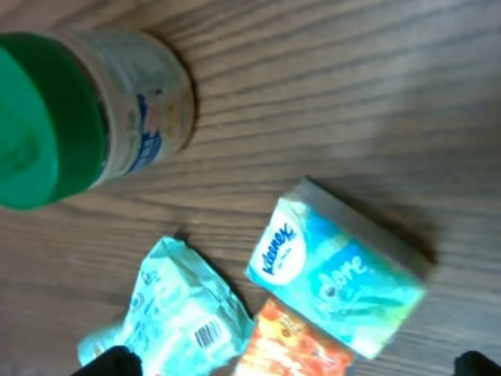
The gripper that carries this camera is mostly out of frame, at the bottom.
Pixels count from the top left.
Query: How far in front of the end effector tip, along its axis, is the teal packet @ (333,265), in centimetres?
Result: 9.4
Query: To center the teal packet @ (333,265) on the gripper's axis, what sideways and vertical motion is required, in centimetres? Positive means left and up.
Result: [-1.1, -3.2]
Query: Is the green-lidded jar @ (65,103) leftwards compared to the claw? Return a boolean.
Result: true
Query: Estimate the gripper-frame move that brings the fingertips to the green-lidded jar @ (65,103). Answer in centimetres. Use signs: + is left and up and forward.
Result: [8.6, 3.9, 8.8]
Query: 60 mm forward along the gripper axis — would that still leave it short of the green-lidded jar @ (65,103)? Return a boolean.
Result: true
